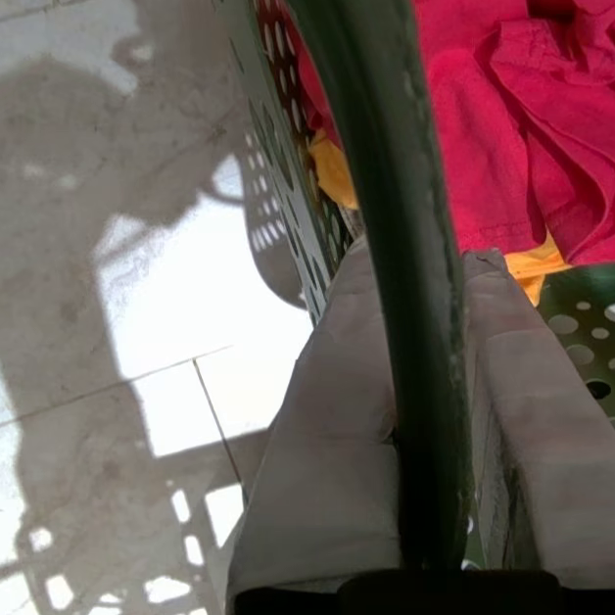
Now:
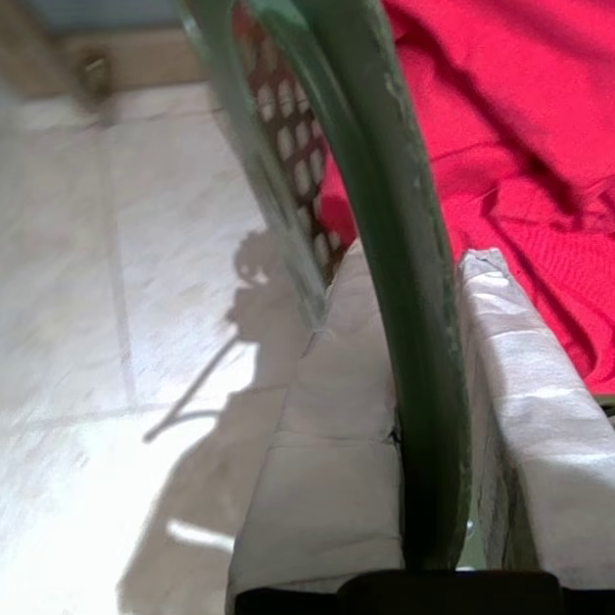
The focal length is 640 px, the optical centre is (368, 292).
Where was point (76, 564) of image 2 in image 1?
out of view
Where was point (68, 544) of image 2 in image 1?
out of view
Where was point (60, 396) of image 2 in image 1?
out of view
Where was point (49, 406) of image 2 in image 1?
out of view
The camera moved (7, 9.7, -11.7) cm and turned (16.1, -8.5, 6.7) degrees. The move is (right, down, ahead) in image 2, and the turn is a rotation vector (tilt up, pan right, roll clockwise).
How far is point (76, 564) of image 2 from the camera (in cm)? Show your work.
Same point in image 1: out of view, so can't triangulate
Estimated depth ≈ 70.5 cm
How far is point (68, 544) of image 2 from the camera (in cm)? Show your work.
Same point in image 1: out of view, so can't triangulate
Estimated depth ≈ 70.1 cm
